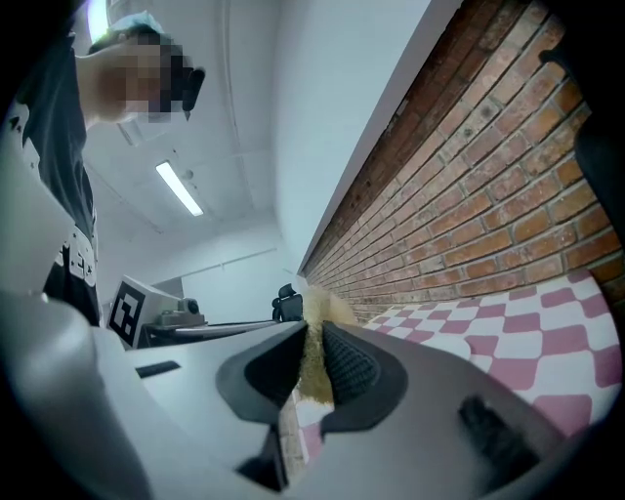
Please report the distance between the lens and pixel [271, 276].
The camera is 297.0 cm from pixel [271, 276].
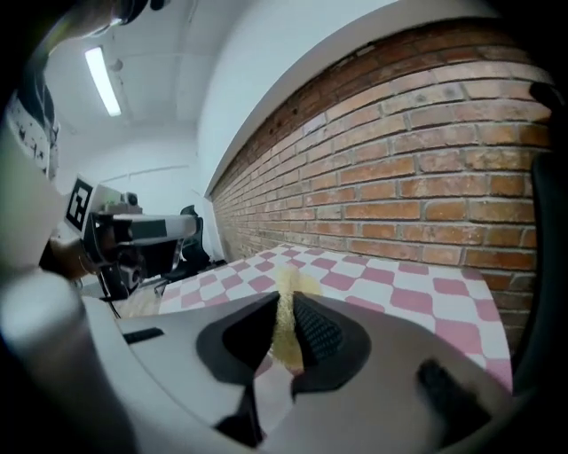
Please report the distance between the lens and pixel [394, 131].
The camera is 25.3 cm from pixel [394, 131].
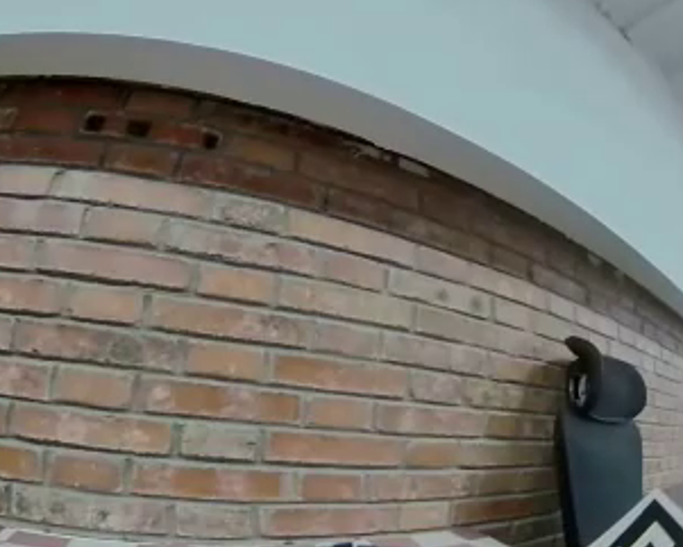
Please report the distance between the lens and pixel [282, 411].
The camera is 47.1 cm from pixel [282, 411].
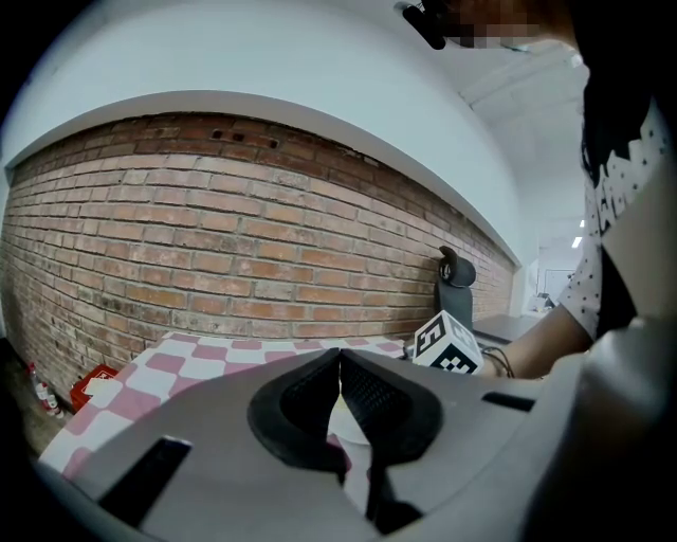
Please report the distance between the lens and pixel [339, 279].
The camera is 53.1 cm from pixel [339, 279].
